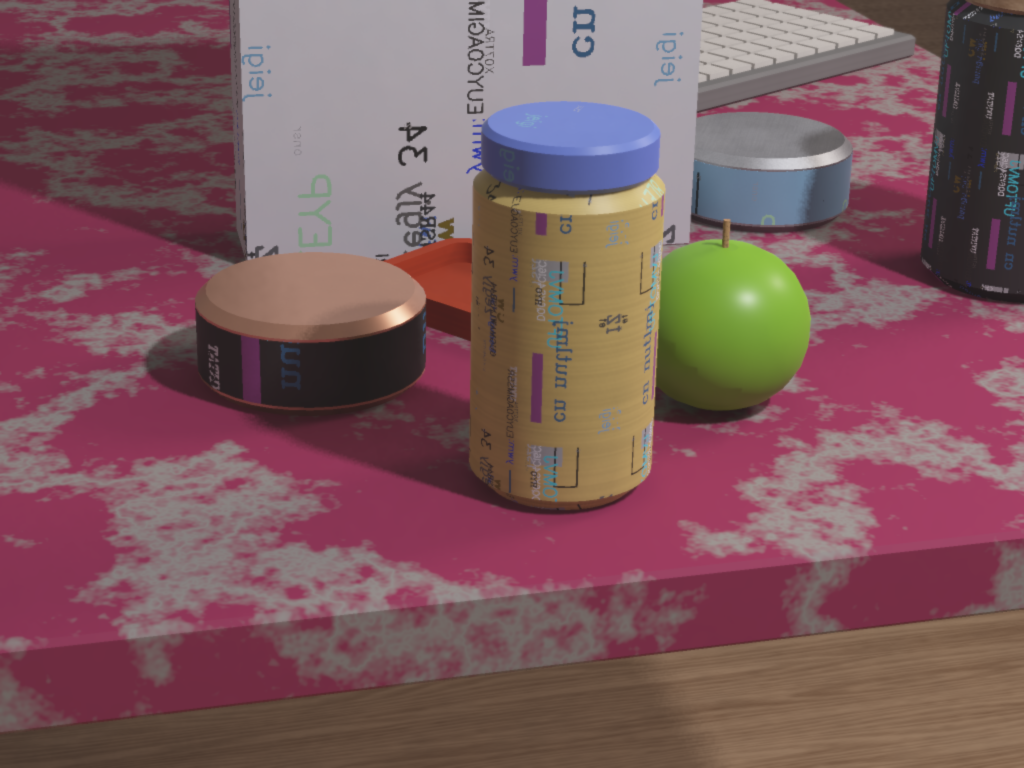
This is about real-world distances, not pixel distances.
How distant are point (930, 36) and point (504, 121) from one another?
11.185 feet

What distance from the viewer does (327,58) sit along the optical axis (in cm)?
84.4

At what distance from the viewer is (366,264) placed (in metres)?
0.778

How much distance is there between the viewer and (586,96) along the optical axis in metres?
0.875

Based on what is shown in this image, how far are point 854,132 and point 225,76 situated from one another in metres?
0.357

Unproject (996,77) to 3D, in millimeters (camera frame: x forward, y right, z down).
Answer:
(817, 194, -123)

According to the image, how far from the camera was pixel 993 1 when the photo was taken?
2.664ft

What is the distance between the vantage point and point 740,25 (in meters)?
1.233

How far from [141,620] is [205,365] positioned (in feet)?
0.543

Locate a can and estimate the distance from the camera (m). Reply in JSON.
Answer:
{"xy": [311, 333], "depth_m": 0.718}

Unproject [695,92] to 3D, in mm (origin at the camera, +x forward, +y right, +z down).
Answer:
(885, 79, -126)

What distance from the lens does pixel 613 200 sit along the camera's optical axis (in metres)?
0.626

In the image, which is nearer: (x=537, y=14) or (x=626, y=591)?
(x=626, y=591)

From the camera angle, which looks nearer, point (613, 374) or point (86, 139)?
point (613, 374)

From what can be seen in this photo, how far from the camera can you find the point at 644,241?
2.089 ft

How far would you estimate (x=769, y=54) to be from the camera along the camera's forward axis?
1168 millimetres

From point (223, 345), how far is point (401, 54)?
18.2 cm
